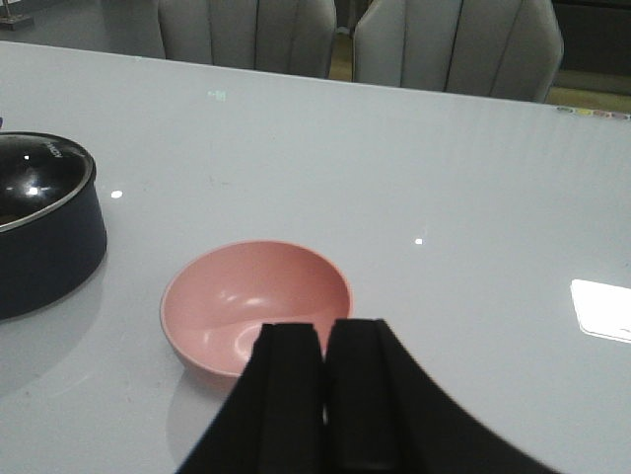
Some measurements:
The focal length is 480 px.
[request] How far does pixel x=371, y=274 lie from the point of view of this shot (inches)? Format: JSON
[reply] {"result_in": 18.1}
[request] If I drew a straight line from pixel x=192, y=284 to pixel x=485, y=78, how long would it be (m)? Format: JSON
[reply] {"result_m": 1.066}
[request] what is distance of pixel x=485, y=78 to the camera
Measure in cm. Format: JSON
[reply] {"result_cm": 120.5}
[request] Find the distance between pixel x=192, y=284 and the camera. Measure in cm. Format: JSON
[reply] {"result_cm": 36.7}
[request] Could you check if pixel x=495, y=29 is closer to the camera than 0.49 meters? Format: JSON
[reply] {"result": false}
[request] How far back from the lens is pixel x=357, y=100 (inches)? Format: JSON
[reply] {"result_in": 32.0}
